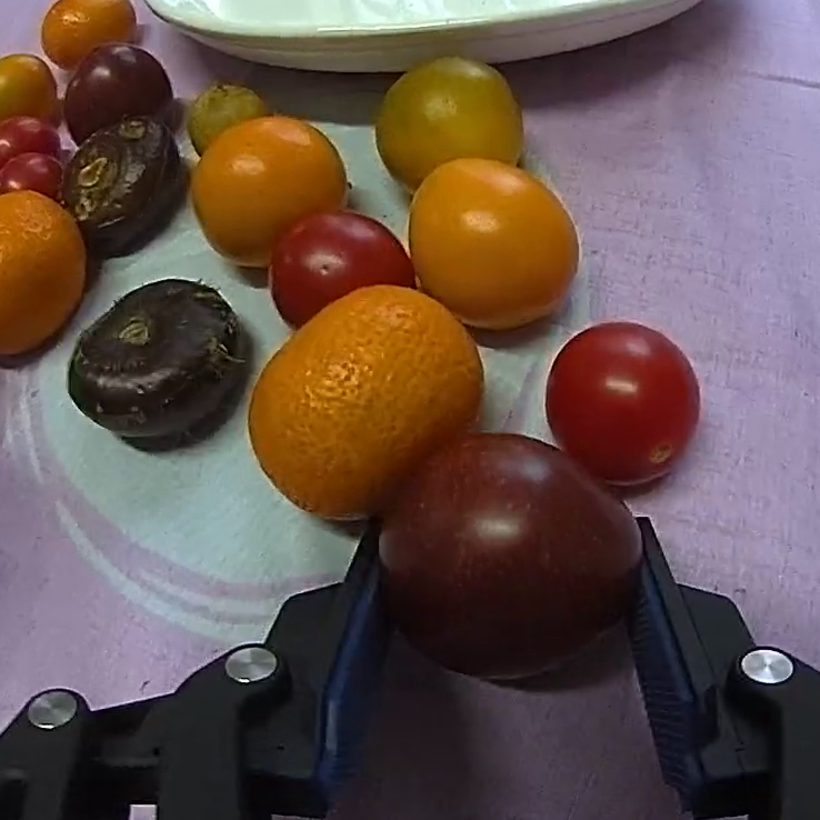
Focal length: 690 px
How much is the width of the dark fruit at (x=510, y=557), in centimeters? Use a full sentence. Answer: The true width of the dark fruit at (x=510, y=557) is 3.6 cm.
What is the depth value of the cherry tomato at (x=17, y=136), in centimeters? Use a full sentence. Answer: From the lens, the cherry tomato at (x=17, y=136) is about 17.8 cm away.
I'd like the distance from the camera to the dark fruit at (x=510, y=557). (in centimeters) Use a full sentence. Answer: From the viewpoint of this photo, the dark fruit at (x=510, y=557) is 9.0 cm away.
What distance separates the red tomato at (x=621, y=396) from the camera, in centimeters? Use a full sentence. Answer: Relative to the camera, the red tomato at (x=621, y=396) sits at a depth of 11.8 cm.
